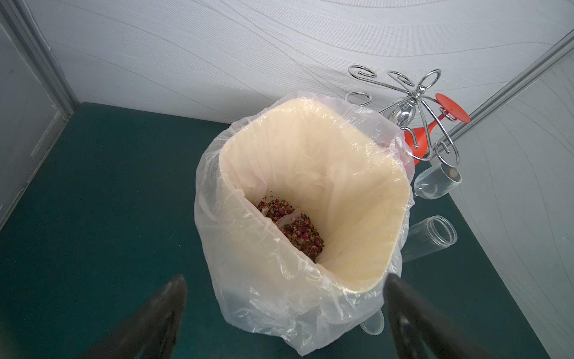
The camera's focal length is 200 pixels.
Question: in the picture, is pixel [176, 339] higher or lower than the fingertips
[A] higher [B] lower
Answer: B

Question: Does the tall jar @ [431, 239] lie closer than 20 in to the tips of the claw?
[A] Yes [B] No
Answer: A

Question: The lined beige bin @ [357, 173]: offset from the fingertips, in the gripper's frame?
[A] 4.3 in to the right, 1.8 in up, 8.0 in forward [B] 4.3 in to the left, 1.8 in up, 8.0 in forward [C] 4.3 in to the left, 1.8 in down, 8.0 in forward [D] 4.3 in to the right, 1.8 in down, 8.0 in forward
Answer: D

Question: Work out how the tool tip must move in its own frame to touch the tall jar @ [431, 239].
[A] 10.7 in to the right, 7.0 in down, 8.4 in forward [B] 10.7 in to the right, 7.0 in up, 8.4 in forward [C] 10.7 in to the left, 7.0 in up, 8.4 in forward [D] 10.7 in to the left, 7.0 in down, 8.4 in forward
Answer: A

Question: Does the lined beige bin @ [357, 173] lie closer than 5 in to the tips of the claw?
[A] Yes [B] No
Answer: B

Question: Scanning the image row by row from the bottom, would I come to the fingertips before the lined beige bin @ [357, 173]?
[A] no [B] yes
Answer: B

